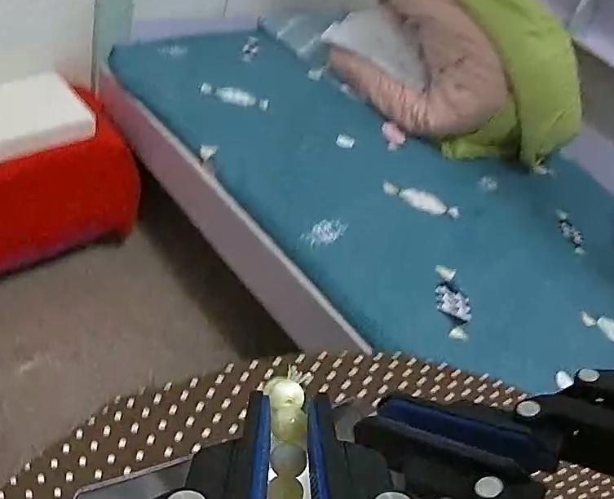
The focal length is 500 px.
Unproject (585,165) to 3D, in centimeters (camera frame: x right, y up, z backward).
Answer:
(93.0, 29.1, -147.8)

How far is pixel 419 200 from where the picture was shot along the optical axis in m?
1.042

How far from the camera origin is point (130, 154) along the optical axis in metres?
1.124

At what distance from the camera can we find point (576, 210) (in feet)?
4.109

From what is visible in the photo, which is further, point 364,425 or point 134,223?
point 134,223

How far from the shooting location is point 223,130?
1.046 m

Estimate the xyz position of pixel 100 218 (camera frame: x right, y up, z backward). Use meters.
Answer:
(-0.516, 0.082, -1.182)

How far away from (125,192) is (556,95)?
1.137 metres

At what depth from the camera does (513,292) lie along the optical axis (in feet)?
2.977

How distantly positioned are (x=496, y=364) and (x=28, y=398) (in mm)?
925

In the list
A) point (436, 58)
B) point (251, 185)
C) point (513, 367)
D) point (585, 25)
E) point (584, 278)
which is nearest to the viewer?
point (513, 367)

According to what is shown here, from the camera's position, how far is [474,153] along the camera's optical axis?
1.261 metres

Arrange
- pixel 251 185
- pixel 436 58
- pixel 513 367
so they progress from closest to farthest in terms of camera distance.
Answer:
pixel 513 367, pixel 251 185, pixel 436 58

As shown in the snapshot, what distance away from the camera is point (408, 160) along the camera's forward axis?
1165 millimetres

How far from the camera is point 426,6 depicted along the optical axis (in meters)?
1.159

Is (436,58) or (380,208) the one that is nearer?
(380,208)

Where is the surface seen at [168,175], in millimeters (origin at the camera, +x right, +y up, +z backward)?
(-307, 167, -1081)

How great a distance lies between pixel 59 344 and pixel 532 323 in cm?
100.4

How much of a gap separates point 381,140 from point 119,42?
753 mm

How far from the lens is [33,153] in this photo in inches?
37.65

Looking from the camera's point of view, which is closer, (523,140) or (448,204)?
(448,204)

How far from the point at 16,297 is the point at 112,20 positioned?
0.759 metres

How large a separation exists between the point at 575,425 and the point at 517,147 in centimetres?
129.2
